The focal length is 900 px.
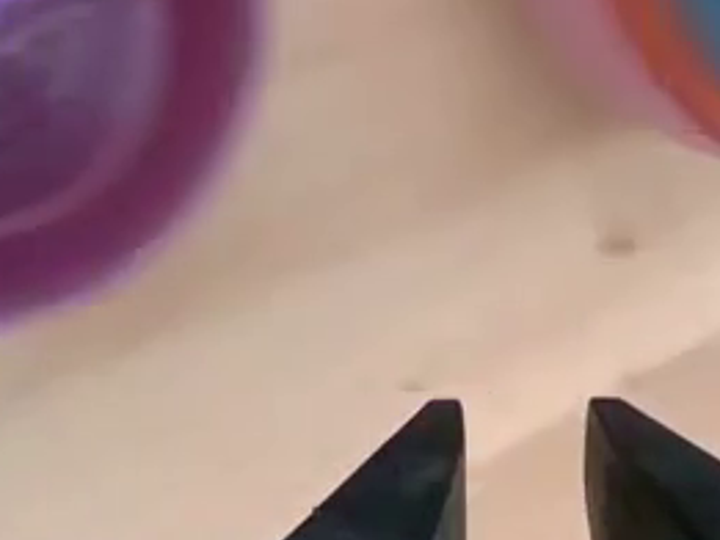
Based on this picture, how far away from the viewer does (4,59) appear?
190mm

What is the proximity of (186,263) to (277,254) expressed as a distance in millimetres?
23

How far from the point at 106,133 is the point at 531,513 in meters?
0.204

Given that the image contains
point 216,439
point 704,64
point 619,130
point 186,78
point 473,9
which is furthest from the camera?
point 619,130

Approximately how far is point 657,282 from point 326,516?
0.276 meters

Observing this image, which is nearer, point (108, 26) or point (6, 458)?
point (108, 26)

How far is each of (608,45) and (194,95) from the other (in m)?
0.087

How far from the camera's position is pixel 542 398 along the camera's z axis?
0.313 meters

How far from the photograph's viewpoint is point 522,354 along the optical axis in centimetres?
30.8

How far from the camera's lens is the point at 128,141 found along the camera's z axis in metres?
0.199

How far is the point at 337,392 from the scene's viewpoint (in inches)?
11.34

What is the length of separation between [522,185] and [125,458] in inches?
6.01

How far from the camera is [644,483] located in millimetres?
77

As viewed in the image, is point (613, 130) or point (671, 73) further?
point (613, 130)

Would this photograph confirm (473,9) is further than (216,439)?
No

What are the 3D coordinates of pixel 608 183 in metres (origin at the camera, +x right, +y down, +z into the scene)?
(0.088, -0.031, 0.310)

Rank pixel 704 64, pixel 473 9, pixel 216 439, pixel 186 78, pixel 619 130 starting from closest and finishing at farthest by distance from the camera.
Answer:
1. pixel 704 64
2. pixel 186 78
3. pixel 473 9
4. pixel 216 439
5. pixel 619 130

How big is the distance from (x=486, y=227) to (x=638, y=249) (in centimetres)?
6.3

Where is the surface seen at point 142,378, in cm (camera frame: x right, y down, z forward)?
(-6.3, 3.2, 26.8)

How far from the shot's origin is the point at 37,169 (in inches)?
7.73

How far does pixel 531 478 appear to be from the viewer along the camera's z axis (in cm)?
31.6

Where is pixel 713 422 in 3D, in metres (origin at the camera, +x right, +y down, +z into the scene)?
(0.140, 0.061, 0.340)

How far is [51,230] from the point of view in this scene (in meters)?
0.192
